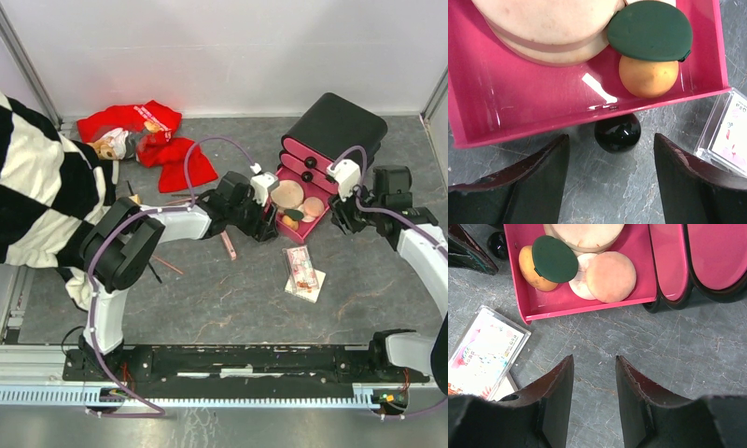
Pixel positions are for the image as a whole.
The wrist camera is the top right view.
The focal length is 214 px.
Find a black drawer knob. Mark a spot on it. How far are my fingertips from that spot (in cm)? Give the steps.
Where the fingertips would meet: pixel (611, 139), depth ~ 14.9 cm
Black drawer knob: pixel (617, 133), depth ~ 13.1 cm
Ahead = object depth - fingertip depth = 13.1 - 14.9 = -1.8 cm
Right of the fingertips ~ 0.4 cm
Down from the fingertips ~ -0.6 cm
Distance = sqrt(ahead**2 + right**2 + down**2) = sqrt((-1.8)**2 + 0.4**2 + (-0.6)**2) = 1.9 cm
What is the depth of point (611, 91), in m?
0.164
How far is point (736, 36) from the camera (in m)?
0.207
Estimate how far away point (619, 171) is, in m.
0.167
